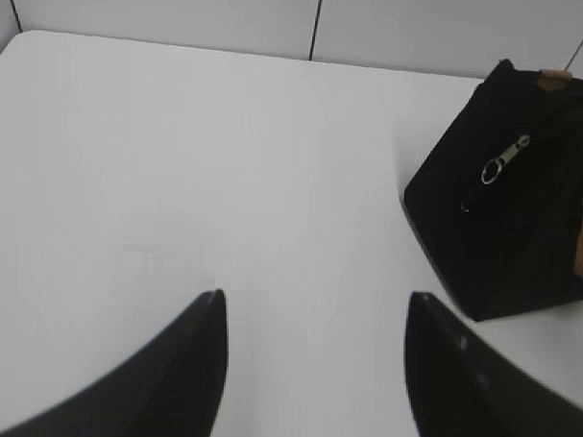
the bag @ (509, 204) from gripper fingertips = 0.278 m
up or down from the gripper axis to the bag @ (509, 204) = down
